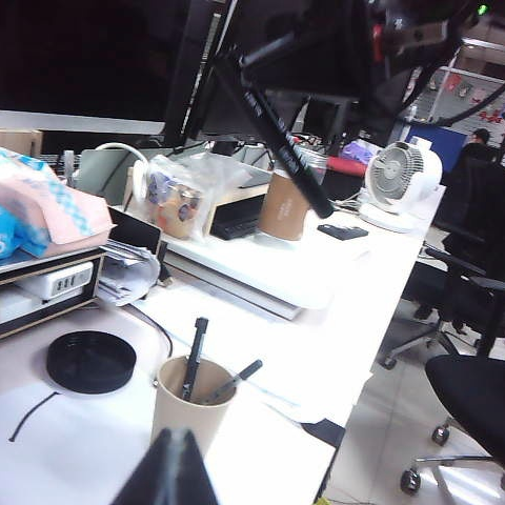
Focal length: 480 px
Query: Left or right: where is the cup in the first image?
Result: left
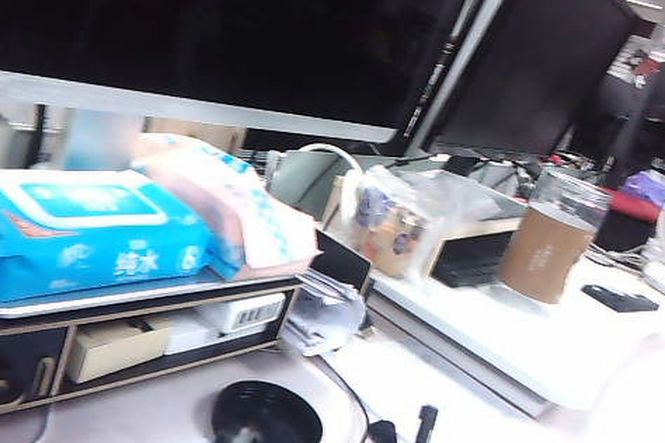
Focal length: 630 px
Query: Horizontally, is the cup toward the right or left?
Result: right
